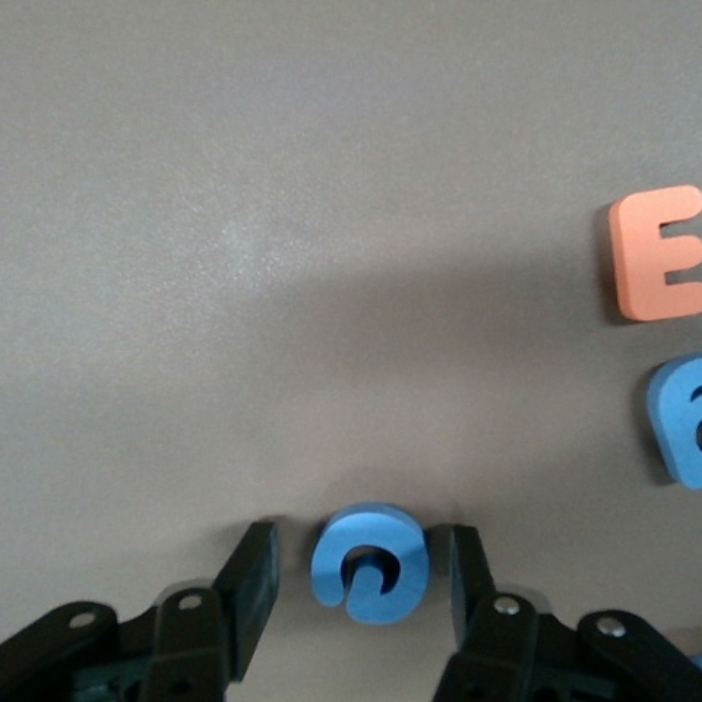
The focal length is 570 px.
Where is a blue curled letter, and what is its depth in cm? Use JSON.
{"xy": [382, 598], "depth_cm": 15.2}
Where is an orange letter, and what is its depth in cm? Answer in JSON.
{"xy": [645, 256], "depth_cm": 13.9}
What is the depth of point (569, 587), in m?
0.16
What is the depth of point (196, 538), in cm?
15.9
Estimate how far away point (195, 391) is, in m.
0.15
